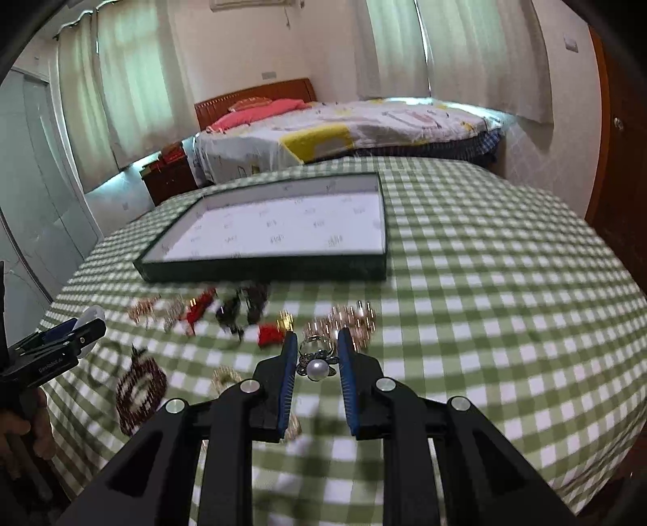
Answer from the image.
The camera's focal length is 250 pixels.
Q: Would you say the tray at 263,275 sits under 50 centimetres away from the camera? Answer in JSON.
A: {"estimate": true}
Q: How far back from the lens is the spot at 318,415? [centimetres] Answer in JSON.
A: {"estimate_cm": 14.1}
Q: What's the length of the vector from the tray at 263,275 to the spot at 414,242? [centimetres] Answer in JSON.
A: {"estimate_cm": 16.4}
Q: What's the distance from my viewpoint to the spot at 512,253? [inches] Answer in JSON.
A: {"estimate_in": 8.4}
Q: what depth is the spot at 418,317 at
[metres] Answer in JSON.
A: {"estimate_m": 0.183}
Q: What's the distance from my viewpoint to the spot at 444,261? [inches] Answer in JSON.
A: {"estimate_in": 8.9}
